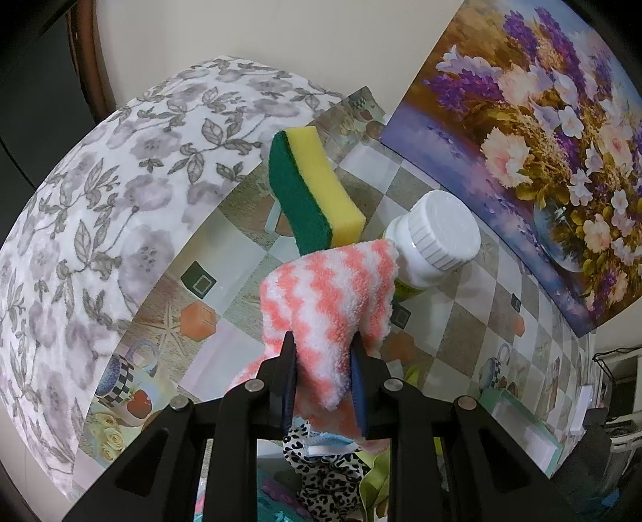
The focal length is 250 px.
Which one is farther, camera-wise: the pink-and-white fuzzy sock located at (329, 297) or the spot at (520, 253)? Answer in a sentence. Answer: The spot at (520, 253) is the farther one.
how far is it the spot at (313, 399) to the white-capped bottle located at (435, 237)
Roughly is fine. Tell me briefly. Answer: Around 11 centimetres, point to point.
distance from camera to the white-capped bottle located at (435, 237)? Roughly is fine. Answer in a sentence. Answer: I'd estimate 13 centimetres.
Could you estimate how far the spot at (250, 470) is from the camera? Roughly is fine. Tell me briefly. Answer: Estimated at 5 centimetres.
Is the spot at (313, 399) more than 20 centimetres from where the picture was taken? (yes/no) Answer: No.
